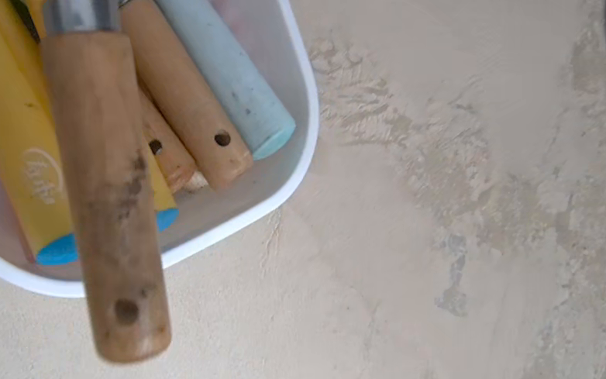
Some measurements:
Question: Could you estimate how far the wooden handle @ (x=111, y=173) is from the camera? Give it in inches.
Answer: Close to 5.1 in.

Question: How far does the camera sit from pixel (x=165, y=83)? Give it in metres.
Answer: About 0.217 m.

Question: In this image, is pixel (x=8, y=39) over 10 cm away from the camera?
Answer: Yes

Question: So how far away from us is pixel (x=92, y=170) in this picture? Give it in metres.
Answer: Estimated at 0.128 m.

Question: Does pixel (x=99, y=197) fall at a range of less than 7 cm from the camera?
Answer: No

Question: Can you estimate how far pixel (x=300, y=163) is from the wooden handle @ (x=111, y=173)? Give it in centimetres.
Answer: About 12.1 cm apart.

